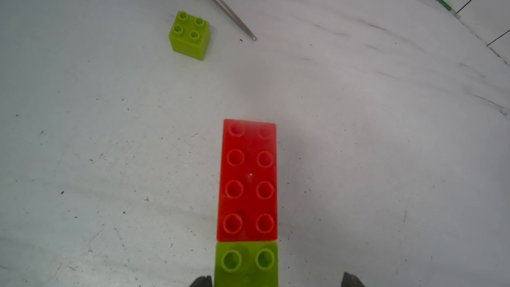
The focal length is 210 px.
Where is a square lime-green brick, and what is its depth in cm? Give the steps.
Pixel: (246, 260)
Edge pixels: (214, 279), (277, 279)
Size in pixels = 277 - 214 = 63 px
Real size ≈ 2.9 cm
Depth = focal length · real size / size in pixels = 210 · 2.9 / 63 = 9.7 cm
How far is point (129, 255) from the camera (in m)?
0.174
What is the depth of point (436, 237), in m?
0.243
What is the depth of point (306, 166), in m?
0.225
